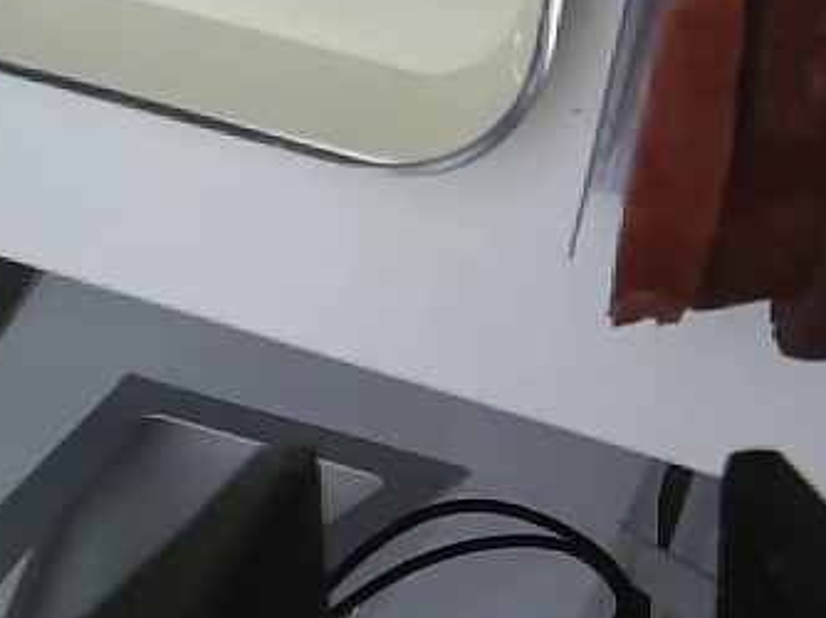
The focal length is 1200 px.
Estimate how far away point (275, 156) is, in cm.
24.6
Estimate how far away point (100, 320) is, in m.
0.542
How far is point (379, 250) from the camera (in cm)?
25.0
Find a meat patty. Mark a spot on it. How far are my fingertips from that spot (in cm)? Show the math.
Where the fingertips would meet: pixel (521, 543), depth ≈ 11.9 cm
Meat patty: pixel (691, 110), depth ≈ 15.3 cm
Ahead = object depth − fingertip depth = 15.3 − 11.9 = 3.4 cm
Right of the fingertips ≈ 2.2 cm
Down from the fingertips ≈ -4.6 cm
Total distance = √(ahead² + right² + down²) = √(3.4² + 2.2² + (-4.6)²) = 6.1 cm
